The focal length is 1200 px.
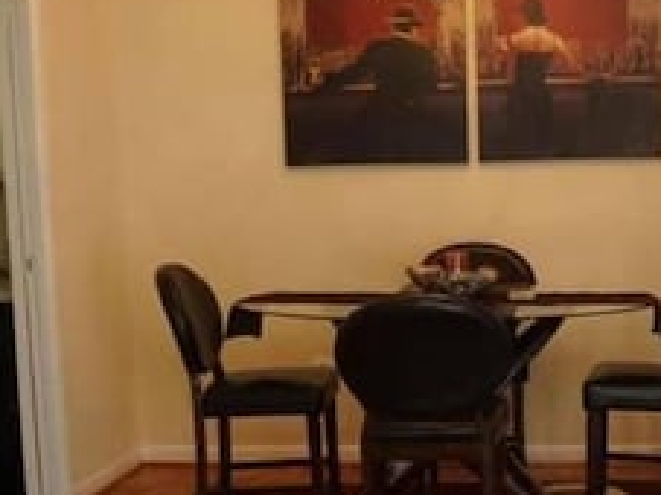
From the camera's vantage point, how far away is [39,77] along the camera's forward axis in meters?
4.66

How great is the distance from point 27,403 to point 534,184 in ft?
7.10

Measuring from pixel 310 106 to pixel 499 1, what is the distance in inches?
35.7

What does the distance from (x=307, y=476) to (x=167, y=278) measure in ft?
4.92

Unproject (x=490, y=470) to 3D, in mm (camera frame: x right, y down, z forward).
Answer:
(457, 641, 3414)

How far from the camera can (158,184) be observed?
5394 millimetres

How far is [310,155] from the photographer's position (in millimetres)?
5226

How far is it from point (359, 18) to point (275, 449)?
6.26 ft

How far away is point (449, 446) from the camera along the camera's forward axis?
3411 mm

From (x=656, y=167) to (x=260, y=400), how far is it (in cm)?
203

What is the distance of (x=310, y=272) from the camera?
531 centimetres

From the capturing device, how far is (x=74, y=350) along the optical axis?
4.87m

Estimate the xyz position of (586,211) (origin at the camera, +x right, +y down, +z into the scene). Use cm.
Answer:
(108, -16, 502)

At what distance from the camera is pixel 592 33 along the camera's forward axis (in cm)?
495

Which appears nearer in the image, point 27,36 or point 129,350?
point 27,36

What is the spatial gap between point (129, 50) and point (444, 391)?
8.61 feet

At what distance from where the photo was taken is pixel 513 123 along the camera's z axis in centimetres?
503

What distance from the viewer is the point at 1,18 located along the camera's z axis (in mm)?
4605

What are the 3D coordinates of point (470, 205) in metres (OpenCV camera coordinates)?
(0.59, -0.18, 5.12)
